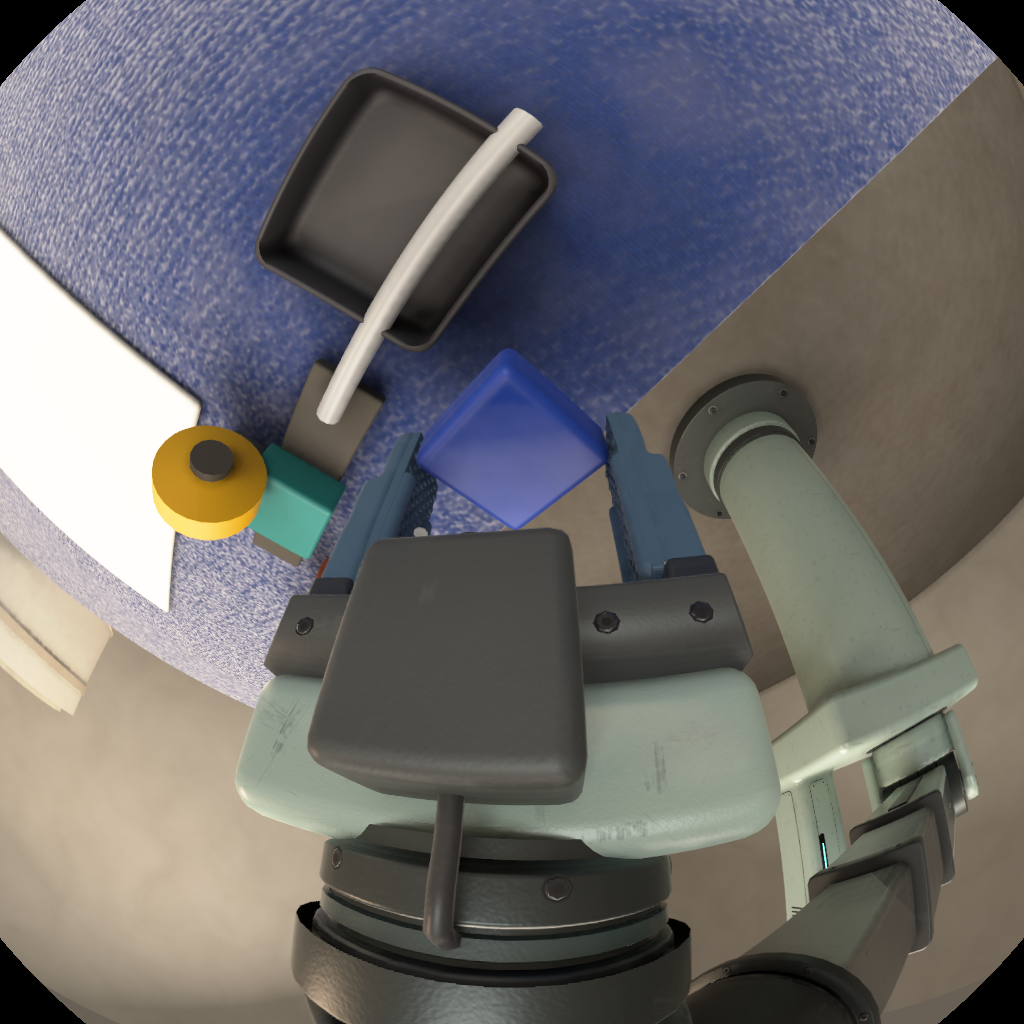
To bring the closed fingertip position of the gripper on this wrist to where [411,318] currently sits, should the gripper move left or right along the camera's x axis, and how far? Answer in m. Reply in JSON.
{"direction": "left", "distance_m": 0.045}

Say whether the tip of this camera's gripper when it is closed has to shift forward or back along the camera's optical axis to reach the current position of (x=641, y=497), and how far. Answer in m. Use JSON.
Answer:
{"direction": "back", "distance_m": 0.051}

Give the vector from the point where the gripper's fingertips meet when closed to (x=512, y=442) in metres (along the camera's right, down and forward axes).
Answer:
(-0.002, 0.001, -0.028)

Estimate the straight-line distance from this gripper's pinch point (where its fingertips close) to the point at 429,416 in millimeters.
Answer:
64

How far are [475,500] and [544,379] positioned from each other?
5.0cm

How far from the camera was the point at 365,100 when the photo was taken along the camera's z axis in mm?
88

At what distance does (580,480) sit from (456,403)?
0.164 feet

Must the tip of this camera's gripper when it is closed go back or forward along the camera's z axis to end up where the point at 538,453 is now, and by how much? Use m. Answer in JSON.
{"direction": "back", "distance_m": 0.026}

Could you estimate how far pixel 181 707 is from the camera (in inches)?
54.66

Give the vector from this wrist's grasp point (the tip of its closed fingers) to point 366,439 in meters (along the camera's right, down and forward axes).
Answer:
(-0.081, -0.016, 0.050)

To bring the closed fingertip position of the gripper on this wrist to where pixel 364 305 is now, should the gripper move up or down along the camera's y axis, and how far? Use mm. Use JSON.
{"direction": "up", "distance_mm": 61}

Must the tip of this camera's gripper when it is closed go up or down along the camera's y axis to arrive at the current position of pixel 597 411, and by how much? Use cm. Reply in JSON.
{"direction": "up", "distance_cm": 2.6}

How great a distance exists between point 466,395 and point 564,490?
1.86 inches

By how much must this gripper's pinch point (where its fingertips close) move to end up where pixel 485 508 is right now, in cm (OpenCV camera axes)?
(-1.2, 2.3, -0.9)

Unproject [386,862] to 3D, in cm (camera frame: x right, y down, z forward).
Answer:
(-1.6, 4.5, 3.6)

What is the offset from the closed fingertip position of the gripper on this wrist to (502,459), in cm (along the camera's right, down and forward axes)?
(-0.5, 0.6, -2.4)

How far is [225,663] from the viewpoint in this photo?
458 millimetres

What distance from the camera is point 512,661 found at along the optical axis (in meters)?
0.04

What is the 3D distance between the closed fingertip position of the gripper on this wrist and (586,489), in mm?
1028

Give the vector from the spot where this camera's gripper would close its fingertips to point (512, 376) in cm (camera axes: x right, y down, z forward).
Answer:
(-0.2, -1.6, -4.3)
